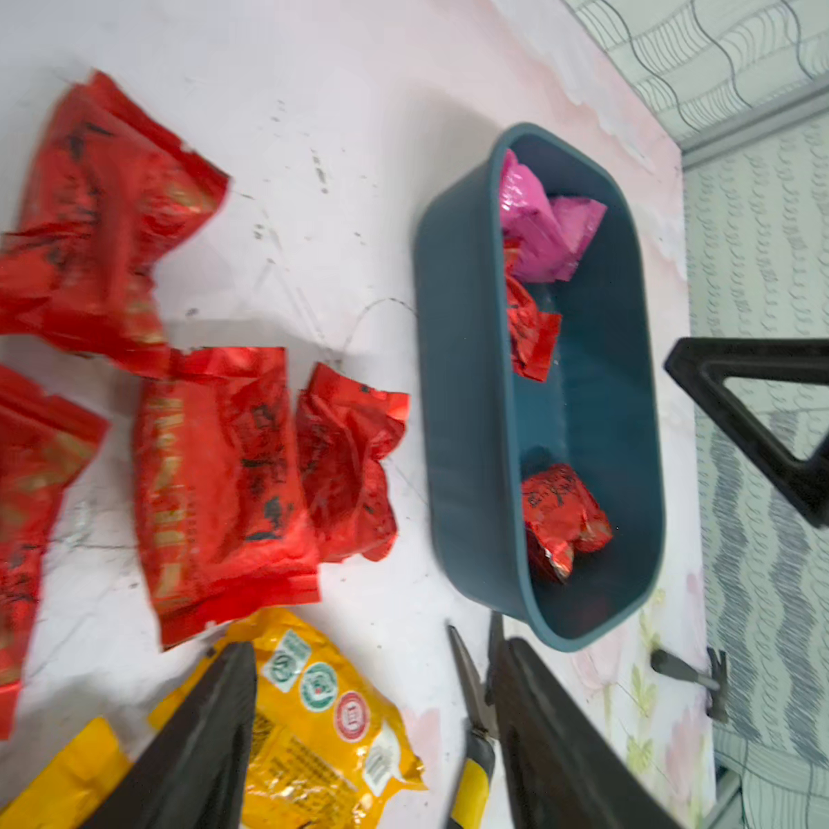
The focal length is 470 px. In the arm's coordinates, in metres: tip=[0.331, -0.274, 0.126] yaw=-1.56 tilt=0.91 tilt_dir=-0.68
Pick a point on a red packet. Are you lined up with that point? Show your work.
Red packet: at (225, 533)
Where the gripper would land if lowered straight down: (231, 604)
Error right in the image ≈ -0.005 m
Error up in the image ≈ 0.021 m
Image right, in the arm's axes = (cos(yaw), sin(yaw)) = (cos(-1.56), sin(-1.56)) = (0.011, -1.000)
Image up, in the arm's axes = (-sin(yaw), cos(yaw)) = (1.000, 0.011)
Move = error right × image right + error up × image up = -0.005 × (0.011, -1.000) + 0.021 × (1.000, 0.011) = (0.021, 0.005) m
Target = tip + move = (0.331, -0.274) + (0.021, 0.005) = (0.352, -0.269) m
Distance to move = √(0.021² + 0.005²) = 0.022 m
Lined up (within 0.02 m)? 0.022 ≥ 0.02, so no
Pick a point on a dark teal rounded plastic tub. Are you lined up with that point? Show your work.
Dark teal rounded plastic tub: at (506, 424)
Where the gripper would land if lowered straight down: (231, 604)
Error right in the image ≈ 0.109 m
Error up in the image ≈ 0.062 m
Image right, in the arm's axes = (cos(yaw), sin(yaw)) = (cos(-1.56), sin(-1.56)) = (0.011, -1.000)
Image up, in the arm's axes = (-sin(yaw), cos(yaw)) = (1.000, 0.011)
Move = error right × image right + error up × image up = 0.109 × (0.011, -1.000) + 0.062 × (1.000, 0.011) = (0.063, -0.108) m
Target = tip + move = (0.331, -0.274) + (0.063, -0.108) = (0.394, -0.382) m
Distance to move = √(0.063² + (-0.108)²) = 0.125 m
Lined up (within 0.02 m)? 0.125 ≥ 0.02, so no
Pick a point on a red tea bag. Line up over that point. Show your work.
Red tea bag: at (349, 418)
Where the gripper would land if lowered straight down: (231, 604)
Error right in the image ≈ 0.045 m
Error up in the image ≈ 0.061 m
Image right, in the arm's axes = (cos(yaw), sin(yaw)) = (cos(-1.56), sin(-1.56)) = (0.011, -1.000)
Image up, in the arm's axes = (-sin(yaw), cos(yaw)) = (1.000, 0.011)
Move = error right × image right + error up × image up = 0.045 × (0.011, -1.000) + 0.061 × (1.000, 0.011) = (0.061, -0.044) m
Target = tip + move = (0.331, -0.274) + (0.061, -0.044) = (0.392, -0.318) m
Distance to move = √(0.061² + (-0.044)²) = 0.075 m
Lined up before moving (within 0.02 m)? 0.075 ≥ 0.02, so no
